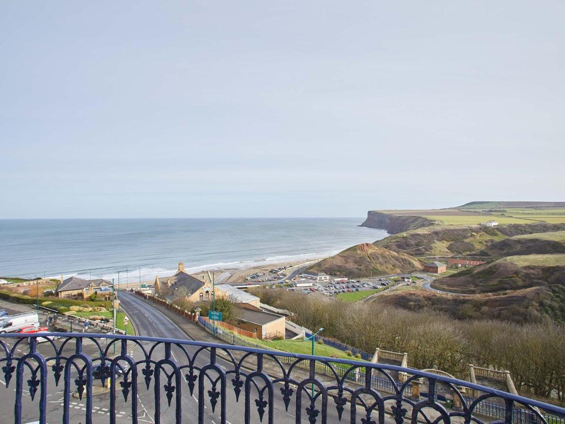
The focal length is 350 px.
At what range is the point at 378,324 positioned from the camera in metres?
29.8

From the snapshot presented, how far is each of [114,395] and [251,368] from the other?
16.6 metres

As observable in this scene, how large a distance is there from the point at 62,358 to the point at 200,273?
77292mm

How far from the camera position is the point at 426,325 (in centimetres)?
2844

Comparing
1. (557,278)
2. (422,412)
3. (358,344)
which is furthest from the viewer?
(557,278)

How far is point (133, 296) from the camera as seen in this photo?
52301 mm

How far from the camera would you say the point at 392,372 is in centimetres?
2318

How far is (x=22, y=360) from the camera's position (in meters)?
3.79

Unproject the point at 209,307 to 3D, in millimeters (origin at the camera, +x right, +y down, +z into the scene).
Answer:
(-7352, 9720, 35576)

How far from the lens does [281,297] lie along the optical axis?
46622 millimetres

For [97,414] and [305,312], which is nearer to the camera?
[97,414]

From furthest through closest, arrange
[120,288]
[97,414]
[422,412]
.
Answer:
[120,288] > [97,414] > [422,412]

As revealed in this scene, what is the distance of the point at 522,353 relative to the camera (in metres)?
22.5

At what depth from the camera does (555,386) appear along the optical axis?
70.7 ft

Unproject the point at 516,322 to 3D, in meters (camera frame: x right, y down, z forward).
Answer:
(24.30, 11.56, 35.97)

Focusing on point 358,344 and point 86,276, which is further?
point 86,276

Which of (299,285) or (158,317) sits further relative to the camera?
(299,285)

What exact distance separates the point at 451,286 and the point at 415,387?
4415 cm

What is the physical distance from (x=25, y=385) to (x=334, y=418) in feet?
47.6

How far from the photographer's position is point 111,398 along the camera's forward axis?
12.4ft

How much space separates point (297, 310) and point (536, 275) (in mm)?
34878

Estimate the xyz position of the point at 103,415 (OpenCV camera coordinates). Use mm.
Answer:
(-7151, 8141, 14041)

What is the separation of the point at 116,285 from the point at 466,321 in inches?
2197
